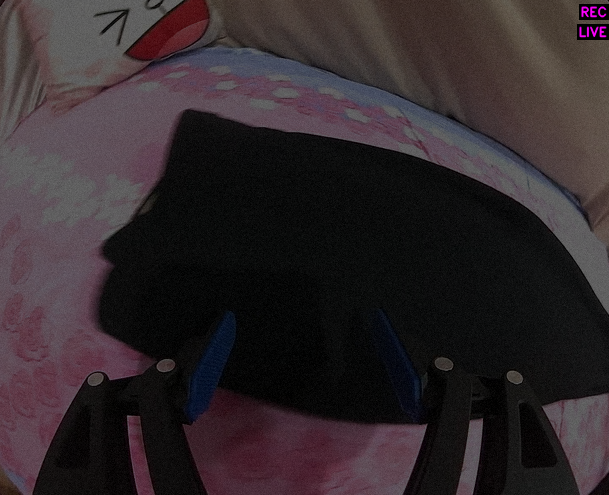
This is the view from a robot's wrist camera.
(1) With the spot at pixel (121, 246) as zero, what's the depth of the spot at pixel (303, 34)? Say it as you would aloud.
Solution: twenty centimetres
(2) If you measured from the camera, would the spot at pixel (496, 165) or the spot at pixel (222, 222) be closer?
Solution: the spot at pixel (222, 222)
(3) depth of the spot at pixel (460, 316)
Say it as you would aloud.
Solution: fifteen centimetres
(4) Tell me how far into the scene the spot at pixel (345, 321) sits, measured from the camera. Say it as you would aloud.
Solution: fourteen centimetres
